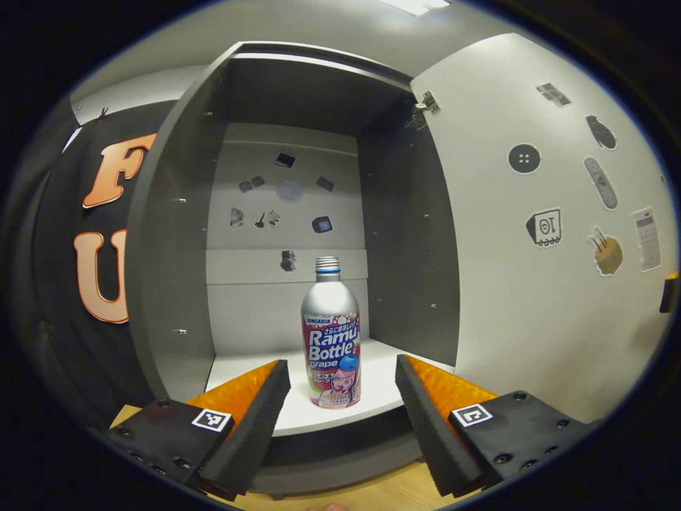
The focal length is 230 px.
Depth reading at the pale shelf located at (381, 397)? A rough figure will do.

From the lens, the pale shelf located at (381, 397) is about 223mm away.

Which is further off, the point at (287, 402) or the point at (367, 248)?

Between the point at (367, 248) and the point at (287, 402), the one that lies farther from the camera is the point at (367, 248).

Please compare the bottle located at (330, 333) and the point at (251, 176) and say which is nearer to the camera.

Weighing the bottle located at (330, 333) against the point at (251, 176) for camera distance, the nearer is the bottle located at (330, 333).

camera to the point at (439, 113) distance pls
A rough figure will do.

The point at (439, 113) appears at a camera distance of 277mm.

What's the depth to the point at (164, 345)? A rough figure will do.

The point at (164, 345) is at a depth of 136mm.

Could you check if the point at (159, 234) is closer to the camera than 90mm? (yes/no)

no

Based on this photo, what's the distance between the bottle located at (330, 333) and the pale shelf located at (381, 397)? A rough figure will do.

The distance separating the bottle located at (330, 333) and the pale shelf located at (381, 397) is roughly 126mm.

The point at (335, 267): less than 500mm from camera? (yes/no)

yes

